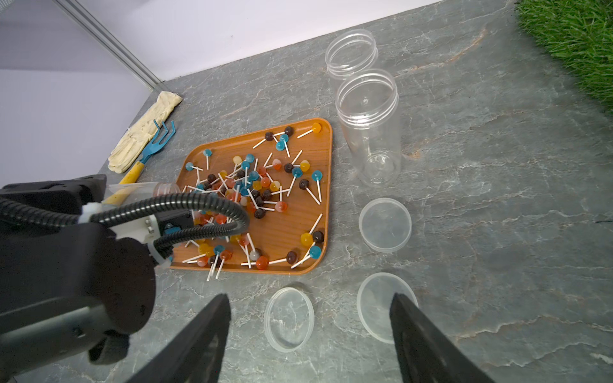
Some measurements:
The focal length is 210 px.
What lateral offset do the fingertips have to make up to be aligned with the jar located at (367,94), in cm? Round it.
right 5
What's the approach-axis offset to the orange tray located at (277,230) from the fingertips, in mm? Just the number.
172
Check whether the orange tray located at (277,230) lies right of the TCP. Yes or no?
No.
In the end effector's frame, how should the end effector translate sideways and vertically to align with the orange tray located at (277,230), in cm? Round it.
left 4, down 9
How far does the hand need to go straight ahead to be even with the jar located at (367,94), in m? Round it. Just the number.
0.14
